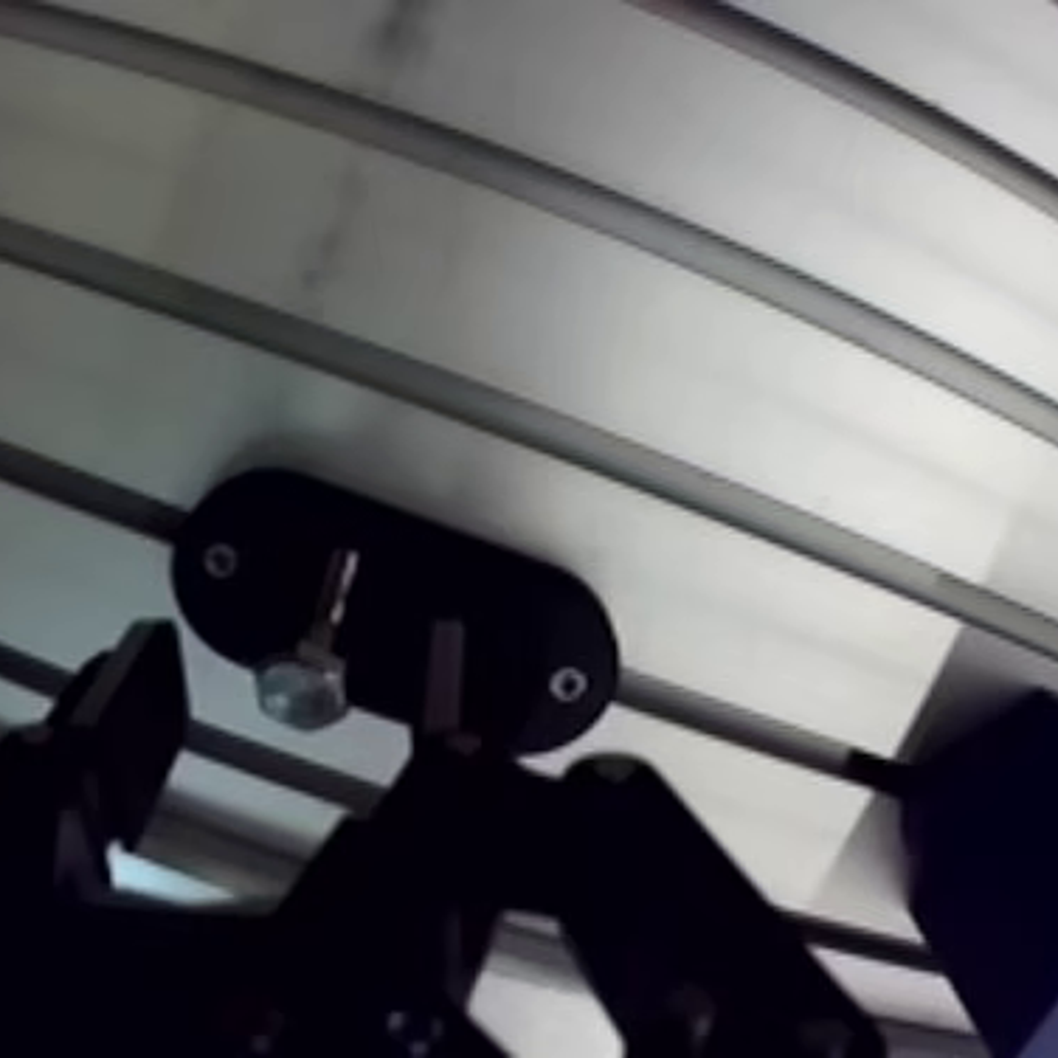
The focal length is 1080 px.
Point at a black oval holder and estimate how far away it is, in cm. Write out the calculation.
Position in the image: (516, 631)
Opposite edges: (177, 534), (613, 694)
Apparent span = √((613 - 177)² + (694 - 534)²) = 464 px
Actual span ≈ 10.4 cm
Depth = focal length · actual span / apparent span = 1080 · 10.4 / 464 = 24.2 cm
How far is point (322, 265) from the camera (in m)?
0.224
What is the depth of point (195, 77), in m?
0.216
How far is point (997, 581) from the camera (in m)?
0.247
